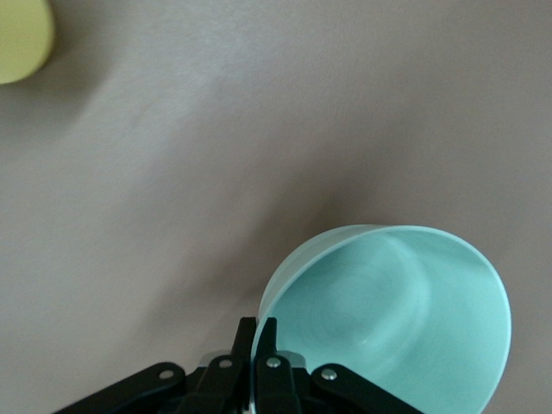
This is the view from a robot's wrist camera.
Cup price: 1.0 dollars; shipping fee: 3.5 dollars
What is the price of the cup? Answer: 1.0 dollars
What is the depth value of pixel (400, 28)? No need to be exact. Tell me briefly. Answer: Its depth is about 17 centimeters.
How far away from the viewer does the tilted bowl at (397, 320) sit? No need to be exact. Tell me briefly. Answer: 21 centimeters, roughly.
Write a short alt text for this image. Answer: Black gripper at the edge of a pale turquoise cup on a plain grey surface.
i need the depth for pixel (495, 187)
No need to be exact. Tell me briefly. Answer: Somewhere near 19 centimeters.
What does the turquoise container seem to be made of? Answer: Probably plastic
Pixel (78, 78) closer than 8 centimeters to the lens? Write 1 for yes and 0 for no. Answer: 0
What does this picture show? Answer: A black gripper is at the rim of a light turquoise cup-like container above a plain greyish surface, with part of a yellow-green object in the top left corner.
